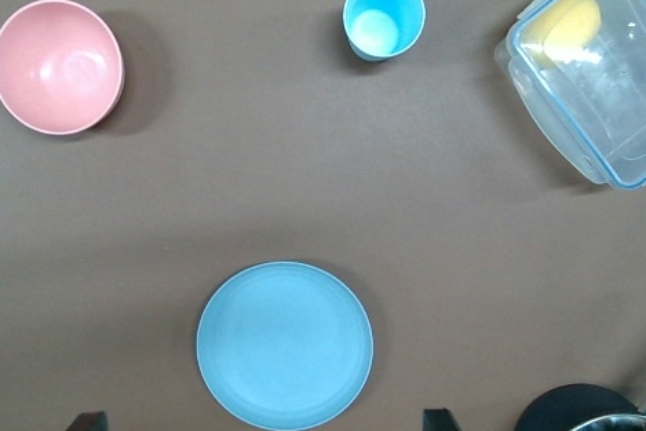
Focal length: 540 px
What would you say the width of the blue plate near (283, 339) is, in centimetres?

20.1 centimeters

